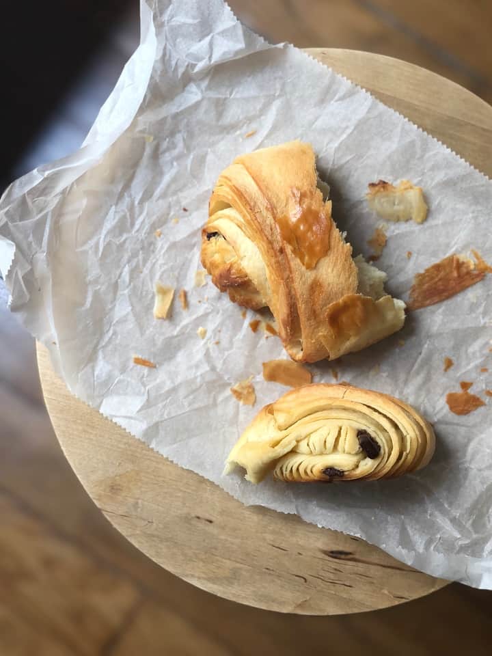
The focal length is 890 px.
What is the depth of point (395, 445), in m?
0.345
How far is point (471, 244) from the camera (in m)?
0.374
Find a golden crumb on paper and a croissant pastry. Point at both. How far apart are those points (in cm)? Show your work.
Golden crumb on paper: pixel (443, 281), depth: about 37.4 cm
Croissant pastry: pixel (294, 255), depth: about 35.4 cm
Offset in the image plane: about 6.4 cm
Depth offset = 37.4 - 35.4 = 2.0 cm
Straight-line distance = sqrt(offset in the image plane^2 + depth offset^2) = sqrt(6.4^2 + 2.0^2) = 6.7 cm
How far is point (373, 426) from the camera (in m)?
0.348
